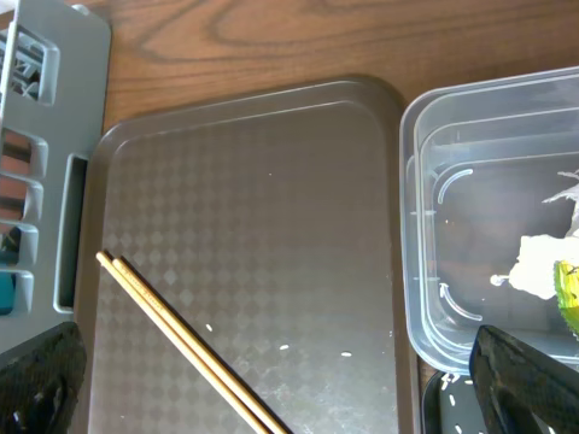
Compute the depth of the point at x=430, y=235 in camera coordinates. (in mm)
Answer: 268mm
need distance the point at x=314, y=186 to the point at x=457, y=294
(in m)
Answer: 0.129m
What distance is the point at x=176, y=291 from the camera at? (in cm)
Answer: 33.8cm
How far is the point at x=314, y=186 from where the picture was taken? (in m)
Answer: 0.312m
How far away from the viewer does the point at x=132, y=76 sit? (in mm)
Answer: 400mm
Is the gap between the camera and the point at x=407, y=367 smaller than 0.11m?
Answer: Nope
